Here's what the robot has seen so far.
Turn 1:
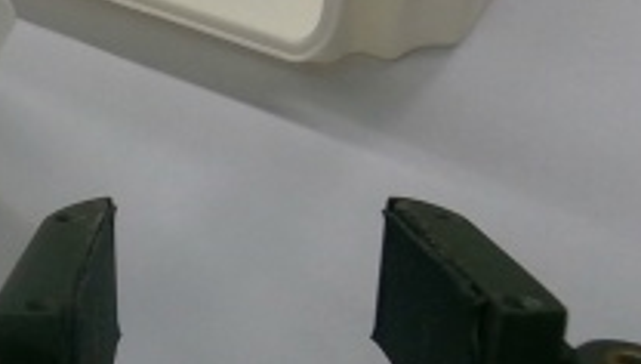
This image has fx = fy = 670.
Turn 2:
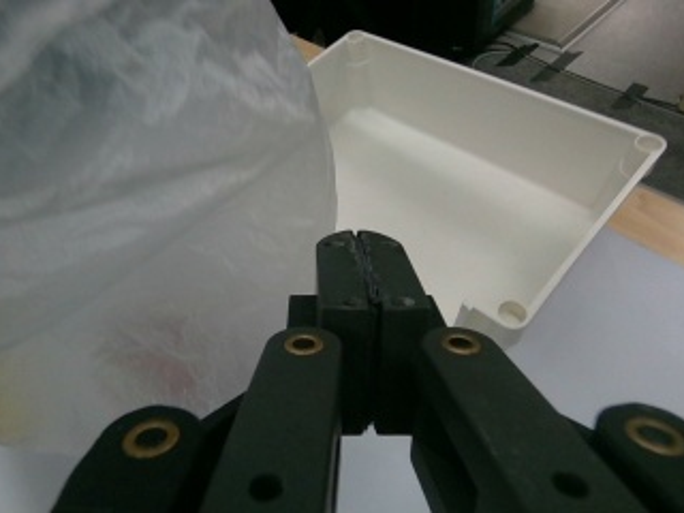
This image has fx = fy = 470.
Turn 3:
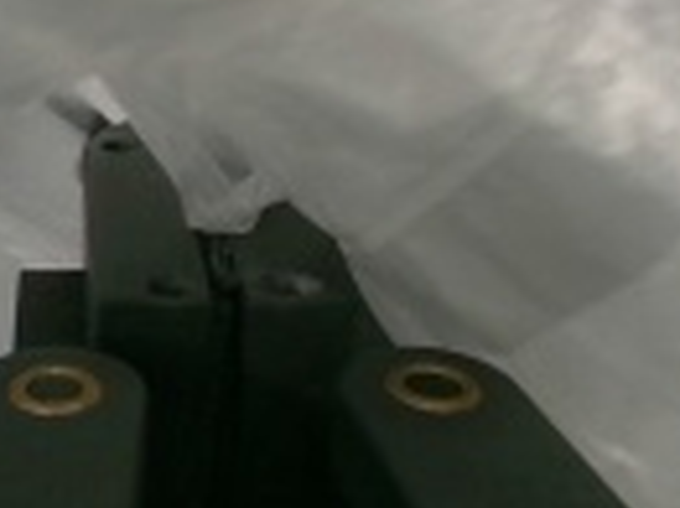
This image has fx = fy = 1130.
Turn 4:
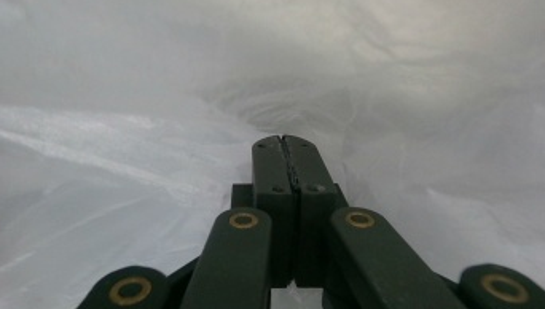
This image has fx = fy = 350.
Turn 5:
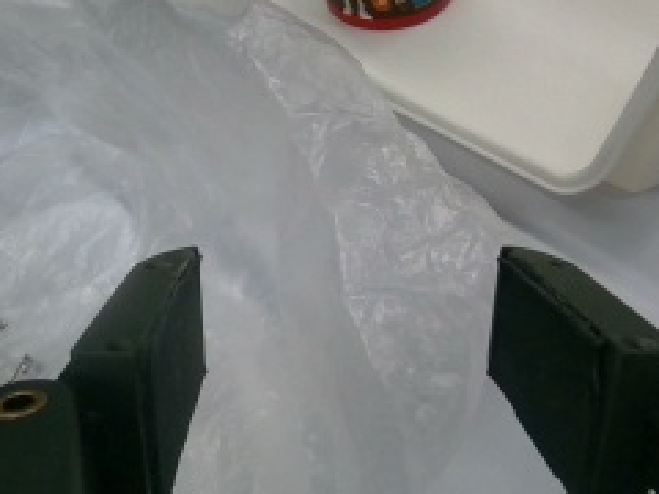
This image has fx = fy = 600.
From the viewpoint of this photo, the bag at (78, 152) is 26 centimeters away.
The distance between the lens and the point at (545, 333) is 9 centimeters.
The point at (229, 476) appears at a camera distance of 18 centimeters.
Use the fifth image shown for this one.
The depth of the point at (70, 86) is 26 centimeters.
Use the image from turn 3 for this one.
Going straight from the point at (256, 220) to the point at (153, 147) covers 2 centimeters.
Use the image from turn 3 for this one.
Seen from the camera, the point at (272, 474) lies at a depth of 8 centimeters.
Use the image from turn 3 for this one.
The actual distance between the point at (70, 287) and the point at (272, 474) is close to 2 centimeters.
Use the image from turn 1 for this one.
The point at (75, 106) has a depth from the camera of 24 centimeters.
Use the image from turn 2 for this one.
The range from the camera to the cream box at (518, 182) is 42 centimeters.
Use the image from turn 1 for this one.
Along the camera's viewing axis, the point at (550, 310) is 8 centimeters out.
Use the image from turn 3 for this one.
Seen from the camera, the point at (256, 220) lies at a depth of 9 centimeters.
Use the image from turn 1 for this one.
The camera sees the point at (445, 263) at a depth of 9 centimeters.
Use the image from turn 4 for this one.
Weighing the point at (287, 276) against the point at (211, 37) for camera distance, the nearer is the point at (287, 276).
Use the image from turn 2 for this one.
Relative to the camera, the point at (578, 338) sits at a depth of 33 centimeters.
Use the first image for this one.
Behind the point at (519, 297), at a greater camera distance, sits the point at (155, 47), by 17 centimeters.
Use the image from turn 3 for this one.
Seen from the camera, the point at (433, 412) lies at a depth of 7 centimeters.
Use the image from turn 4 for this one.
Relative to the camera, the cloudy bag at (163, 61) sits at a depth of 14 centimeters.
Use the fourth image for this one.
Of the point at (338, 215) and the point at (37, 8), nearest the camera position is the point at (338, 215).
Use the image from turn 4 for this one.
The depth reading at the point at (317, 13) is 14 centimeters.
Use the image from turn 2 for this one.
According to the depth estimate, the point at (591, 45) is 168 centimeters from the camera.
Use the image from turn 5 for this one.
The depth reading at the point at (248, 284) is 22 centimeters.
